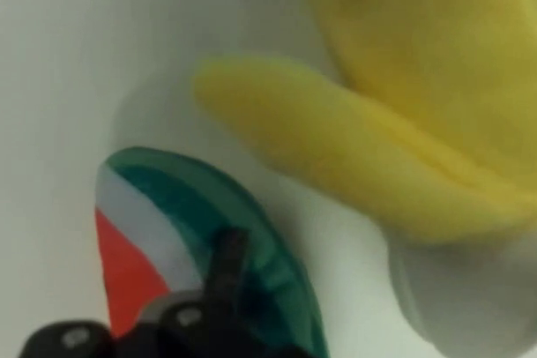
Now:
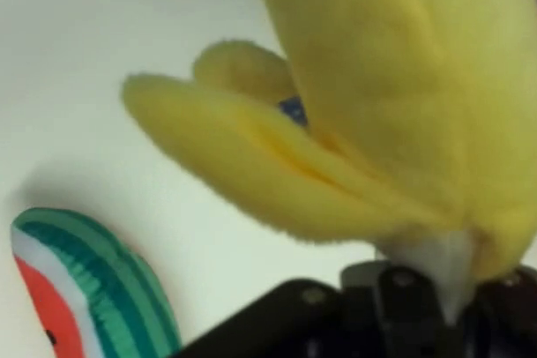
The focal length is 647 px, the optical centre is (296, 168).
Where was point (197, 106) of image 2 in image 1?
moved
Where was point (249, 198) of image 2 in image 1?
moved
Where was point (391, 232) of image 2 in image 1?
moved
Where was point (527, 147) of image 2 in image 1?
moved
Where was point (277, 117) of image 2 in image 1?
moved
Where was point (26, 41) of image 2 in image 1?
[2, 3]
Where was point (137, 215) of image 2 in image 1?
hidden
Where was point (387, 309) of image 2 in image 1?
on the gripper
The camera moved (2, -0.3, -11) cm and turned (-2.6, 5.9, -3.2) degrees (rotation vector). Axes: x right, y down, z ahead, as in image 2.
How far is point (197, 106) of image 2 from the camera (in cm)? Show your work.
Match in image 1: it moved, so can't triangulate
Estimated depth ≈ 12.3 cm
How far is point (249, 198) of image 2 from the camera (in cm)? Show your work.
Match in image 1: it moved, so can't triangulate
Estimated depth ≈ 12.1 cm
